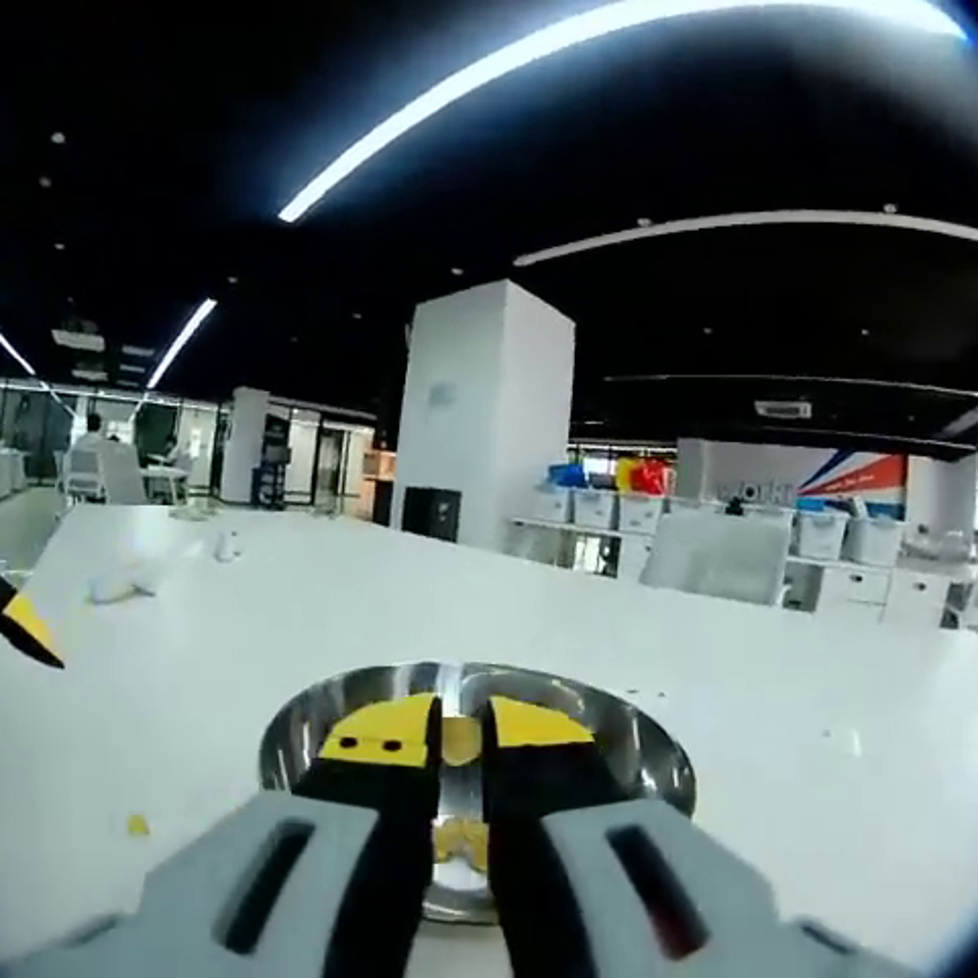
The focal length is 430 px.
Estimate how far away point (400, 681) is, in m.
0.242
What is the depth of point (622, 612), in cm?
72.5
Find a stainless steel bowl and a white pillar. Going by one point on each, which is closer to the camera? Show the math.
Stainless steel bowl: at (648, 763), depth ≈ 16.4 cm
White pillar: at (490, 361), depth ≈ 303.9 cm
Depths: 16.4 < 303.9
Closer to the camera: stainless steel bowl
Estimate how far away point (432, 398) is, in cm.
339.0
